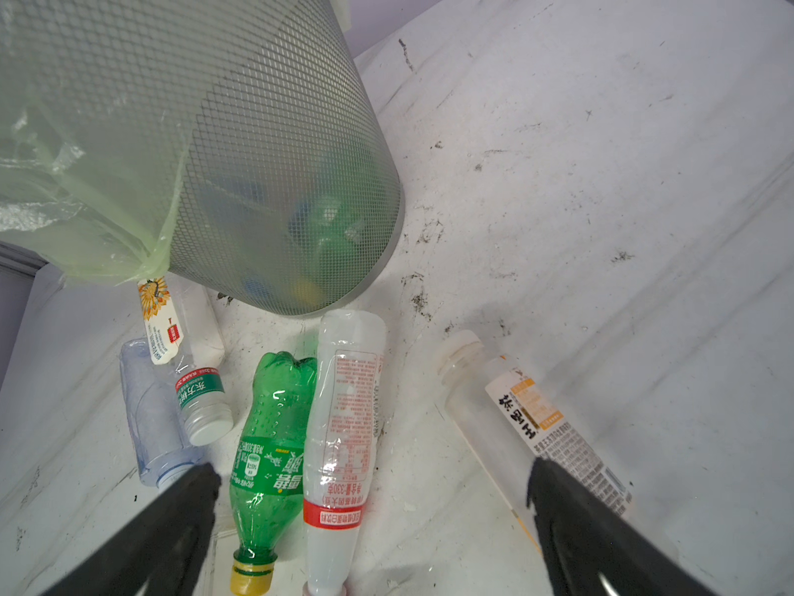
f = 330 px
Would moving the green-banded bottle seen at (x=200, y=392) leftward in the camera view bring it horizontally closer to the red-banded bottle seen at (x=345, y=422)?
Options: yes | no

no

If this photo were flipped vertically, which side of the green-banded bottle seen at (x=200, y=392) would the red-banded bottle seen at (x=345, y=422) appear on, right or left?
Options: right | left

right

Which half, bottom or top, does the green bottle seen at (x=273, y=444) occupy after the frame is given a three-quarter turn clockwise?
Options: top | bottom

bottom

